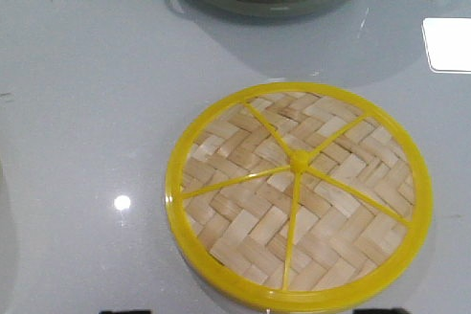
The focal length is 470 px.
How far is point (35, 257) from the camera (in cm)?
37.9
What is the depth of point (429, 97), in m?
0.46
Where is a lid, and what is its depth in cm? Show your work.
Pixel: (298, 187)
Opposite edges: (166, 198), (431, 198)
Size in the image = 431 - 166 = 265 px
Actual size: about 21.5 cm
Depth = focal length * actual size / size in the image = 470 * 21.5 / 265 = 38.1 cm
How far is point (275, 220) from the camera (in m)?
0.36
